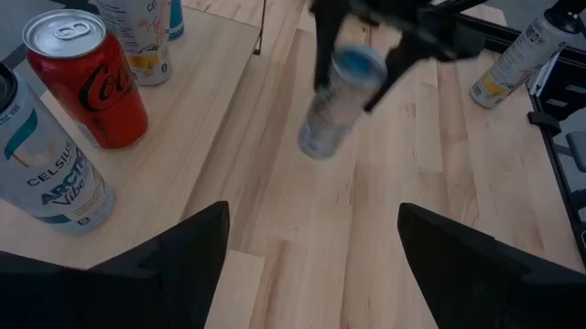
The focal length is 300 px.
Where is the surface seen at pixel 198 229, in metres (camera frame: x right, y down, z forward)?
(-0.025, 0.016, 0.077)

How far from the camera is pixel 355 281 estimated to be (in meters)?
0.339

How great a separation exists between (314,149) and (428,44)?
15.5cm

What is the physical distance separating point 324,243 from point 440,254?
0.912 ft

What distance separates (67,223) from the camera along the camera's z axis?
24.9 centimetres

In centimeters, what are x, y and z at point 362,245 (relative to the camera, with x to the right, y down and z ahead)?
(8.2, 9.5, 36.1)

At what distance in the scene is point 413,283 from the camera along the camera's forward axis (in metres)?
0.349

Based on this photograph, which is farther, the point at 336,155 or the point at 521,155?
the point at 521,155

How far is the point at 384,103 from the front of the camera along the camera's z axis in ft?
1.609

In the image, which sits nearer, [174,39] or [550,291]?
[550,291]

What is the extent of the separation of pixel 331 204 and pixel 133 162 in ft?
0.774

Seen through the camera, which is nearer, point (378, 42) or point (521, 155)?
point (521, 155)

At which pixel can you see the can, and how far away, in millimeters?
(334, 101), 270 millimeters

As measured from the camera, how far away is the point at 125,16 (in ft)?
0.946

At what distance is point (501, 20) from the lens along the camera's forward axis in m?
0.702

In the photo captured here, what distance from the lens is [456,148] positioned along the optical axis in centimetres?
46.8

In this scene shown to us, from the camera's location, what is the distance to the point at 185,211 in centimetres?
30.5

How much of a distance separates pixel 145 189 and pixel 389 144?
0.336 m
